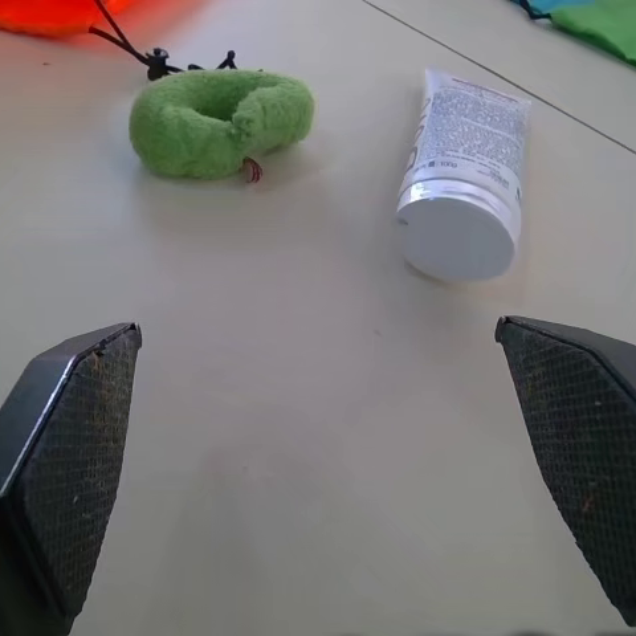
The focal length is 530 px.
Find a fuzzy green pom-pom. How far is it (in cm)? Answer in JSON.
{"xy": [199, 119], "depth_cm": 19.4}
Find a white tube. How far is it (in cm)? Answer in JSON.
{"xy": [460, 188], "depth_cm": 17.4}
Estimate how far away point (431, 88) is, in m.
0.261
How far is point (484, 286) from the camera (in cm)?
18.6
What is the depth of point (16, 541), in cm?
5.7
